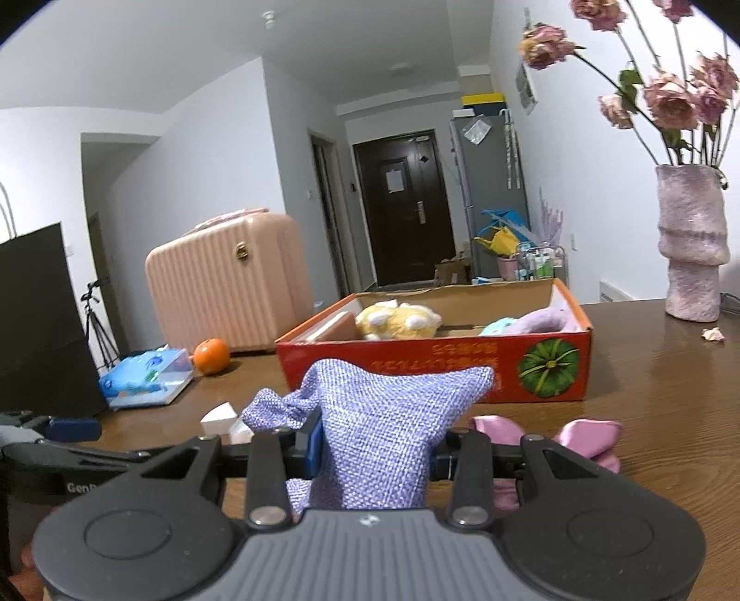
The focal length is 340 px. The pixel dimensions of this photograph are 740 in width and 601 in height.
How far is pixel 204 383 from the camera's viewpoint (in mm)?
502

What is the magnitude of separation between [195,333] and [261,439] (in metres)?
0.59

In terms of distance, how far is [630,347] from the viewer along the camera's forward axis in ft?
1.14

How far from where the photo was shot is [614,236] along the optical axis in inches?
41.33

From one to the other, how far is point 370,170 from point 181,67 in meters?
3.02

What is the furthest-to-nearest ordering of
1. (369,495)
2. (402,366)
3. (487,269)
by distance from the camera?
1. (487,269)
2. (402,366)
3. (369,495)

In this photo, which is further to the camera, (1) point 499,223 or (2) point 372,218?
(2) point 372,218

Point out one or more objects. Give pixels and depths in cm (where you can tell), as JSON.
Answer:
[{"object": "pink satin bow", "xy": [587, 437], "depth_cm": 16.3}, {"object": "orange cardboard box", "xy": [462, 365]}, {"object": "yellow plush toy", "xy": [397, 320], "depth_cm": 44.8}, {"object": "purple woven drawstring pouch", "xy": [388, 425], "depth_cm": 11.0}]

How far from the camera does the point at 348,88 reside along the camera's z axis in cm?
346.5

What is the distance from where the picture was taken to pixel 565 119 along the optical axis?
1.22 m

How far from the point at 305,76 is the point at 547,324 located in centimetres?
389.4

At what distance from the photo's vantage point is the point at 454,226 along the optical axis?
450.7 centimetres

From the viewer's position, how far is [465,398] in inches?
4.69

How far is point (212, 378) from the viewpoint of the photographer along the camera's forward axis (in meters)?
0.51

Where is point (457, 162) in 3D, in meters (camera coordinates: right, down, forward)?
(0.756, -1.494, 2.681)

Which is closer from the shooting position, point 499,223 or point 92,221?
point 499,223

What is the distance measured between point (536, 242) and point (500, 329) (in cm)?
202.0

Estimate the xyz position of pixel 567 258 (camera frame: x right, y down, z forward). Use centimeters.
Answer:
(113.6, -43.8, 172.5)
